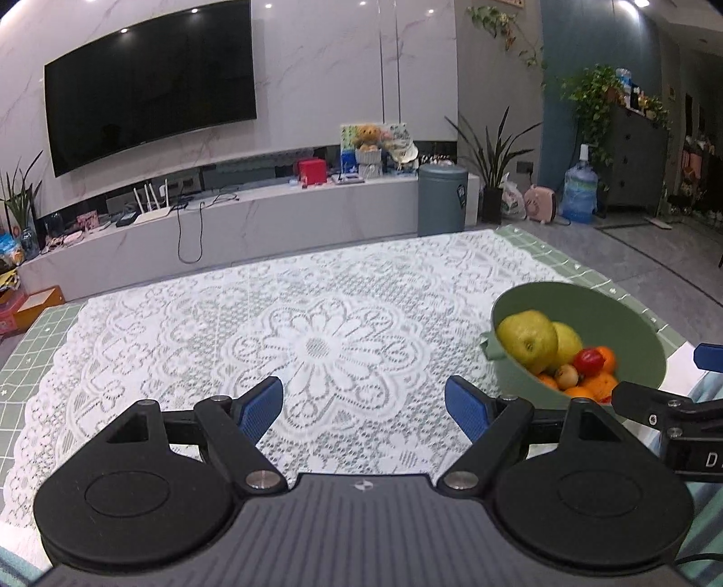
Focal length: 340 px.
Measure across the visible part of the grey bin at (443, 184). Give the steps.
Physical size ≈ 23.6 cm
Edge pixels: (418, 200), (466, 201)
Size in the image = √((466 − 418)² + (201 − 200)²) = 48 px
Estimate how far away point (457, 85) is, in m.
1.699
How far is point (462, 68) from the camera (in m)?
1.650
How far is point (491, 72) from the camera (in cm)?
169.1
